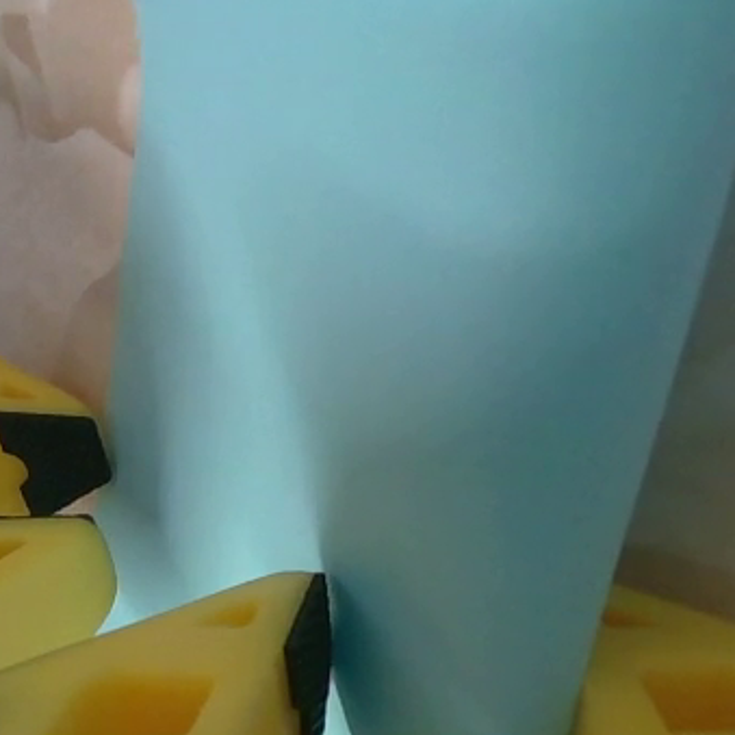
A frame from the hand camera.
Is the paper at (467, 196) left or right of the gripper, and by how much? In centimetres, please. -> About 0.4cm to the right.
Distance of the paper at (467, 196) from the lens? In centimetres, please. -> 8.2cm, roughly.
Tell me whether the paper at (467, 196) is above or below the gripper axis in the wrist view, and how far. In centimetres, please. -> Around 4.5cm up, I think.
